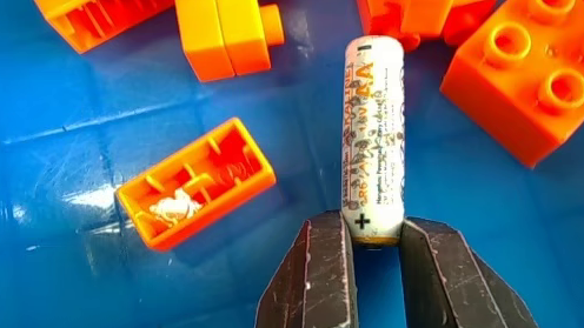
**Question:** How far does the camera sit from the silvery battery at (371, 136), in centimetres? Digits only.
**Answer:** 10.8

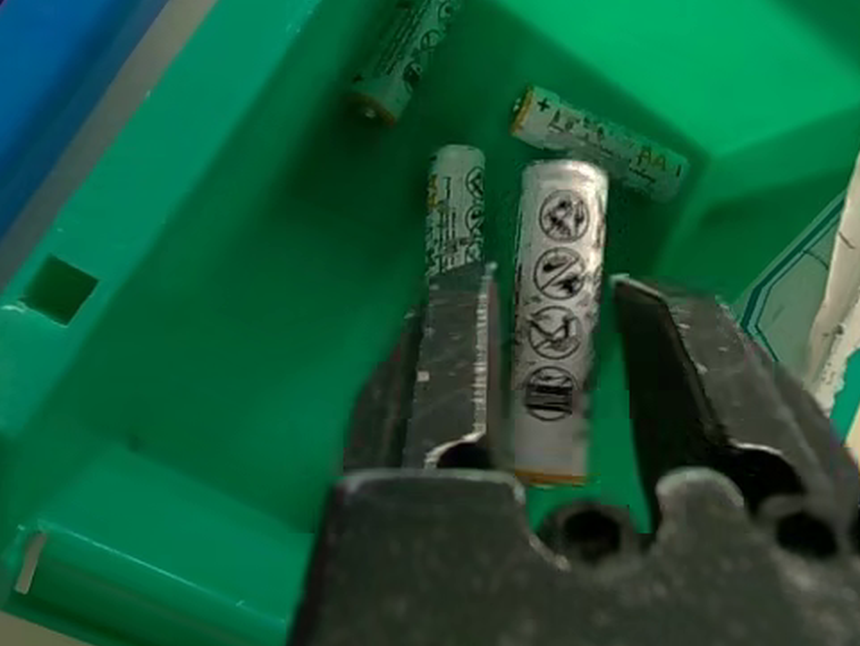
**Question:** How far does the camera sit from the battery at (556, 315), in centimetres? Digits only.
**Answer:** 12.4

